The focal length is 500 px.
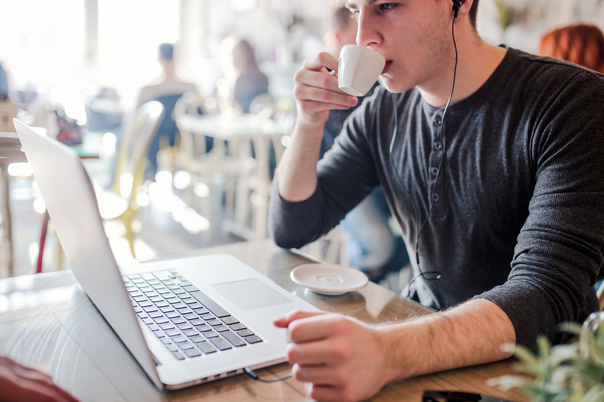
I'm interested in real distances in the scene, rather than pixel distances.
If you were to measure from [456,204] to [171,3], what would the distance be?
25.9 feet

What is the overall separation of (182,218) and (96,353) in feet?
11.1

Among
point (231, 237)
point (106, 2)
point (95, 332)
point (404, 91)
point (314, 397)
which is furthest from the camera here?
point (106, 2)

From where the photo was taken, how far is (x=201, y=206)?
4.25 m

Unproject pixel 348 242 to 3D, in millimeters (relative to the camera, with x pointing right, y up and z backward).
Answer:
(200, -177, -2143)

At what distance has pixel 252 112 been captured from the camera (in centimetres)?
461

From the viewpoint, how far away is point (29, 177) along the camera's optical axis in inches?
101

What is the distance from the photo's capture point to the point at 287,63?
5895mm

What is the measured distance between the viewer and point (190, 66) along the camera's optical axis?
26.9ft

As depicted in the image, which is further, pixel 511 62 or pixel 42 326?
pixel 511 62

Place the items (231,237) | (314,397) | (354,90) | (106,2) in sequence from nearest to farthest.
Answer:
(314,397)
(354,90)
(231,237)
(106,2)

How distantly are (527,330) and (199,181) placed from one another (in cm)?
436

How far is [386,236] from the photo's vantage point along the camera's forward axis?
190cm

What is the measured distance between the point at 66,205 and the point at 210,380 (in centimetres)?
28

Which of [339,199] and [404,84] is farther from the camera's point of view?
[339,199]

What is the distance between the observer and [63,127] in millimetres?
1979

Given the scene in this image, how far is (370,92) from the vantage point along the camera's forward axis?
197 centimetres

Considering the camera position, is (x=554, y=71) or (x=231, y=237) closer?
(x=554, y=71)

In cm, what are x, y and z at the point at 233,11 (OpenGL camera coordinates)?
(-100, 276, -725)

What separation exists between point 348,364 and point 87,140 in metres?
2.57

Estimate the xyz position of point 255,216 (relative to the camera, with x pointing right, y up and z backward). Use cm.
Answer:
(-35, -12, -368)

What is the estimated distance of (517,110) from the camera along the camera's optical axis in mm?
942

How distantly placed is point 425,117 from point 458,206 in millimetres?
224
